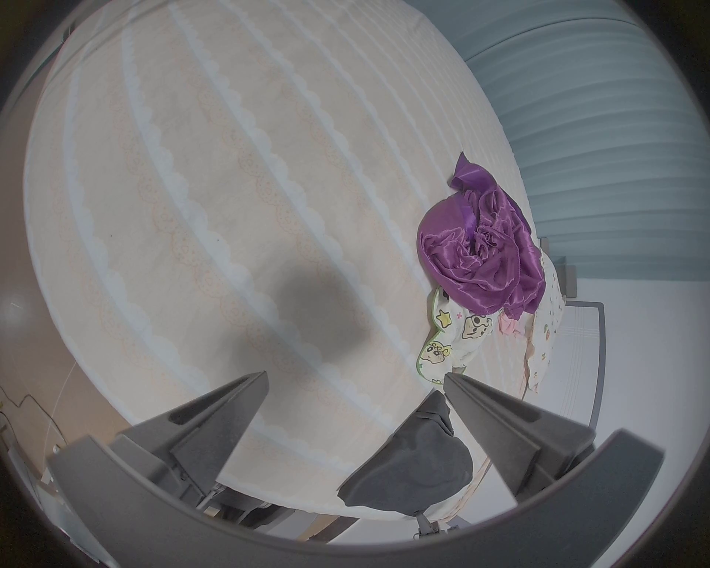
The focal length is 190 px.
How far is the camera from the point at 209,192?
11.3 centimetres

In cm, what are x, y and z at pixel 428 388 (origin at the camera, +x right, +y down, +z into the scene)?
(11.2, 15.6, 25.3)

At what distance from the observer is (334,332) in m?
0.172

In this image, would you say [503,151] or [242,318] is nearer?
[242,318]

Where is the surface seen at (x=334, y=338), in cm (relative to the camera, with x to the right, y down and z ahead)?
(-1.7, 5.0, 17.2)

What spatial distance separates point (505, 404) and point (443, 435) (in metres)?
0.274

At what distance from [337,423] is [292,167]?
0.249 metres

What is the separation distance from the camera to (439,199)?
0.259 metres

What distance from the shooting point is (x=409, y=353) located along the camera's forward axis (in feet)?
0.744

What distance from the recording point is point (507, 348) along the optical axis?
1.539 ft

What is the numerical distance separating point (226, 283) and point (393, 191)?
0.194 m

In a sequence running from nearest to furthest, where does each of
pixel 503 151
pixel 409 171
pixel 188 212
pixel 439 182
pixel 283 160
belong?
1. pixel 188 212
2. pixel 283 160
3. pixel 409 171
4. pixel 439 182
5. pixel 503 151

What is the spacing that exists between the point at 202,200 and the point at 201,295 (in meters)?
0.069

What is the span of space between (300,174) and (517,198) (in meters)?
0.882

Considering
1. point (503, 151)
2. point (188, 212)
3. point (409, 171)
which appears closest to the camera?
point (188, 212)

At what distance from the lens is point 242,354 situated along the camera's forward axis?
0.423ft

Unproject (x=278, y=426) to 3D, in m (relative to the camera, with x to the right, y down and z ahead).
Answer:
(-0.067, 0.127, 0.140)

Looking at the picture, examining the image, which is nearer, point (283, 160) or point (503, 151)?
point (283, 160)

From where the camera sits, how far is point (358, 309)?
0.606ft

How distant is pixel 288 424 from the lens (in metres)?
0.146

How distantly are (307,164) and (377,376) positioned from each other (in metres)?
0.226

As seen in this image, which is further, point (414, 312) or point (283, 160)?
point (414, 312)

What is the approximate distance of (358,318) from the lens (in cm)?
18.5
